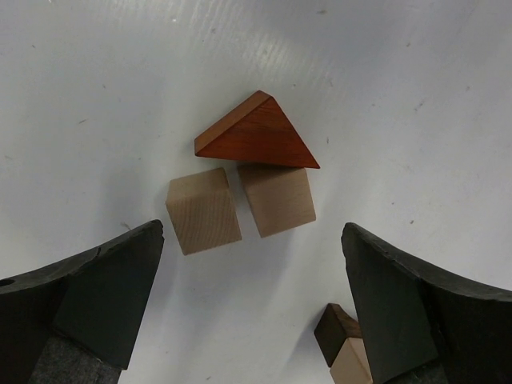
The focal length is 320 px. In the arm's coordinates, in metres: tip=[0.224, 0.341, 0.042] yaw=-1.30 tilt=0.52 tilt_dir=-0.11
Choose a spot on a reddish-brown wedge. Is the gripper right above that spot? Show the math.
Reddish-brown wedge: at (257, 132)
Going straight down, the gripper lands at: (241, 201)
Gap right in the picture ≈ 0.003 m
Gap up in the picture ≈ 0.046 m
Picture right, in the arm's axes = (cos(yaw), sin(yaw)) = (cos(-1.30), sin(-1.30)) = (0.267, -0.964)
Picture up, in the arm's axes = (-sin(yaw), cos(yaw)) = (0.964, 0.267)
Move = gap right × picture right + gap up × picture up = 0.003 × (0.267, -0.964) + 0.046 × (0.964, 0.267) = (0.045, 0.009) m
New position = tip + move = (0.224, 0.341) + (0.045, 0.009) = (0.269, 0.350) m
Length of the move = √(0.045² + 0.009²) = 0.046 m
Lined up (within 0.02 m)? 0.046 ≥ 0.02, so no
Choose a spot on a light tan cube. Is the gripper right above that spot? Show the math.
Light tan cube: at (350, 367)
Going straight down, the gripper lands at: (241, 201)
Gap right in the picture ≈ 0.056 m
Gap up in the picture ≈ -0.097 m
Picture right, in the arm's axes = (cos(yaw), sin(yaw)) = (cos(-1.30), sin(-1.30)) = (0.267, -0.964)
Picture up, in the arm's axes = (-sin(yaw), cos(yaw)) = (0.964, 0.267)
Move = gap right × picture right + gap up × picture up = 0.056 × (0.267, -0.964) + (-0.097) × (0.964, 0.267) = (-0.079, -0.080) m
New position = tip + move = (0.224, 0.341) + (-0.079, -0.080) = (0.145, 0.261) m
Length of the move = √((-0.079)² + (-0.080)²) = 0.112 m
Lined up (within 0.02 m)? 0.112 ≥ 0.02, so no
